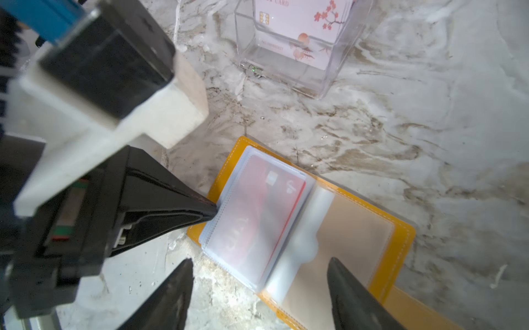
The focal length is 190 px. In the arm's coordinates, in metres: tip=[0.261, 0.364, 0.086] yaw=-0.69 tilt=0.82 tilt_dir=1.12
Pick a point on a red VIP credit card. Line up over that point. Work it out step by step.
Red VIP credit card: at (258, 208)
Spot straight below the gripper: (276, 254)
Gap right in the picture ≈ -0.014 m
Gap up in the picture ≈ 0.034 m
Picture right, in the arm's axes = (cos(yaw), sin(yaw)) = (cos(-0.69), sin(-0.69)) = (0.771, -0.637)
Picture up, in the arm's axes = (-sin(yaw), cos(yaw)) = (0.637, 0.771)
Move = gap right × picture right + gap up × picture up = -0.014 × (0.771, -0.637) + 0.034 × (0.637, 0.771) = (0.011, 0.035) m
New position = tip + move = (0.261, 0.364) + (0.011, 0.035) = (0.272, 0.399) m
Distance to move = √(0.011² + 0.035²) = 0.037 m
Lined up before the move (within 0.02 m)? 0.037 ≥ 0.02, so no
